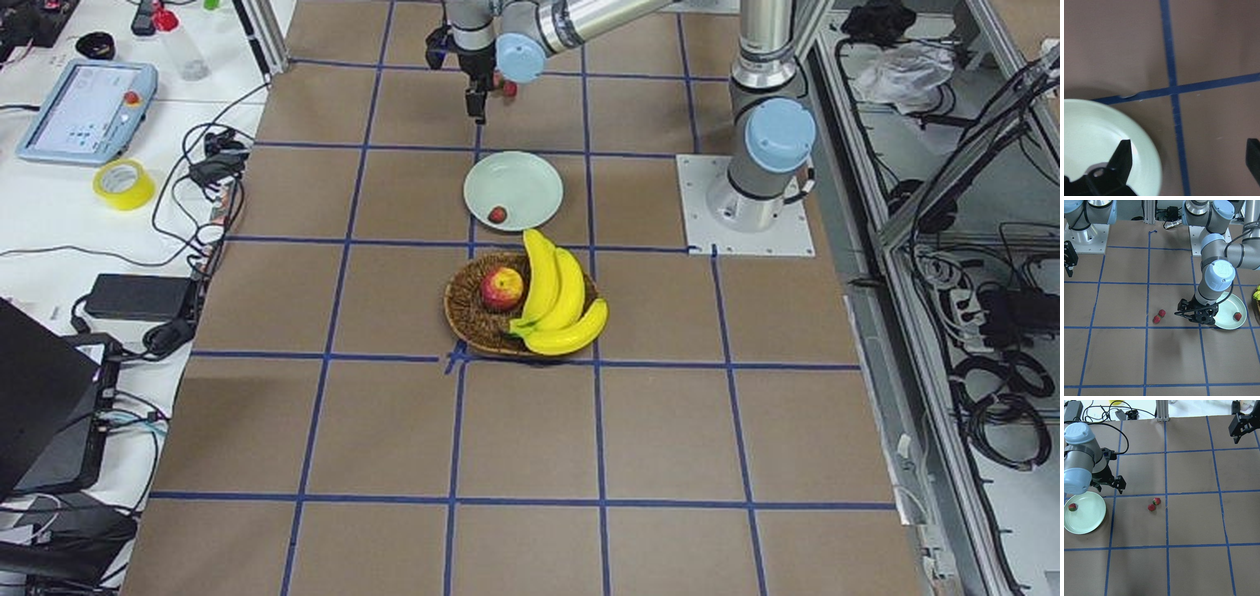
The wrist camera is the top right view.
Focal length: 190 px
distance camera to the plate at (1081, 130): 24 cm
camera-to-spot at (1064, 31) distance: 21 cm
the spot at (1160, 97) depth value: 23 cm
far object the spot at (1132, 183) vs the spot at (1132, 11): The spot at (1132, 183)
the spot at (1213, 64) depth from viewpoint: 21 cm
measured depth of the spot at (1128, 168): 14 cm
